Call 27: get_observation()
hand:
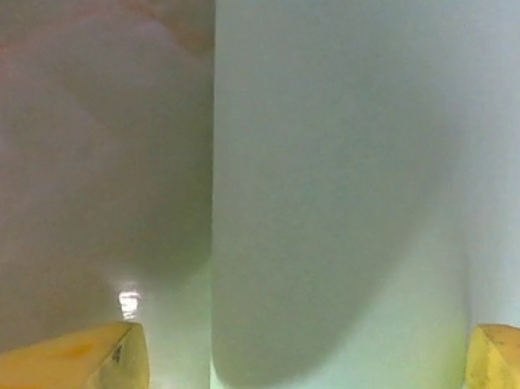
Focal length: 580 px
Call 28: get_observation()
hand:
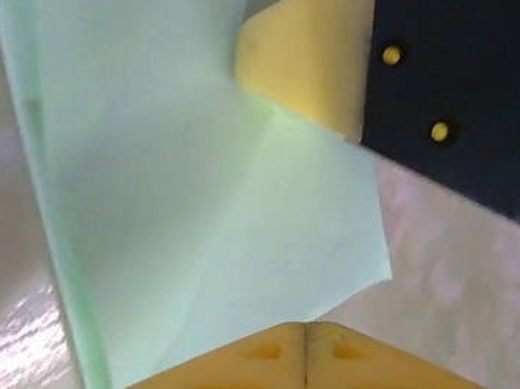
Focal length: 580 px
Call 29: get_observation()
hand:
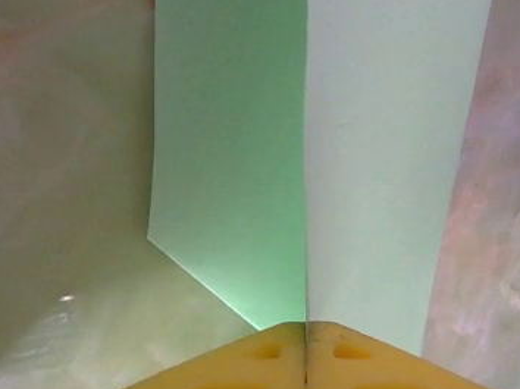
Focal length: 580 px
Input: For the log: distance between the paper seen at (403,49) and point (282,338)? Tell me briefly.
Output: Best guess: 82 mm.
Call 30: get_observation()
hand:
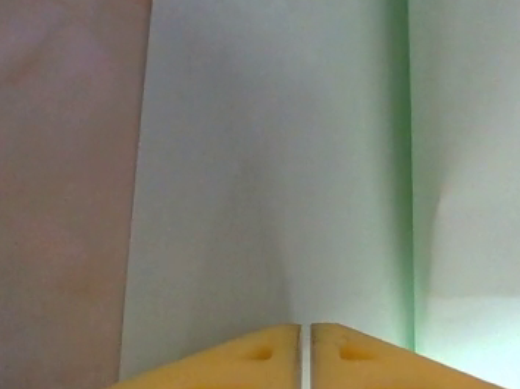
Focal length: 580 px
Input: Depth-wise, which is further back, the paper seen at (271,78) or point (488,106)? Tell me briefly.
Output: Probably point (488,106).
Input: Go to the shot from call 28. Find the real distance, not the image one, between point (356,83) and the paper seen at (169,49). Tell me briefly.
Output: Close to 42 mm.
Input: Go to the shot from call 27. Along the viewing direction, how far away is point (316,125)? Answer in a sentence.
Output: Its depth is about 83 mm.
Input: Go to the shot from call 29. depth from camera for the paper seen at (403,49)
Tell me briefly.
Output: Estimated at 137 mm.
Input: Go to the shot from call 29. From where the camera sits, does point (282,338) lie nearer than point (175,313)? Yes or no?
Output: Yes.
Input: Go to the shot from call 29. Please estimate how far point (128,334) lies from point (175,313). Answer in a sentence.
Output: That's roughly 10 mm.
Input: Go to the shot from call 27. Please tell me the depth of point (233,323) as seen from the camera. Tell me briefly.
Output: Maybe 100 mm.
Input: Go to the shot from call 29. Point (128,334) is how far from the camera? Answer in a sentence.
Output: The depth is 110 mm.
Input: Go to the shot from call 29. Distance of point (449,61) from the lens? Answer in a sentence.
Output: It's roughly 152 mm from the lens.
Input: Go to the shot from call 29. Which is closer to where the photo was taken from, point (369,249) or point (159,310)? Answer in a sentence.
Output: The nearer one is point (159,310).
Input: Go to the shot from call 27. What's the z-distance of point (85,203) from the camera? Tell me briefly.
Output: Roughly 93 mm.
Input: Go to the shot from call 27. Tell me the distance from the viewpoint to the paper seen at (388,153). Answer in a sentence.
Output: That's 85 mm.
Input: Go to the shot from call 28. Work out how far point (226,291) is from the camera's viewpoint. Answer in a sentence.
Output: It's 144 mm away.
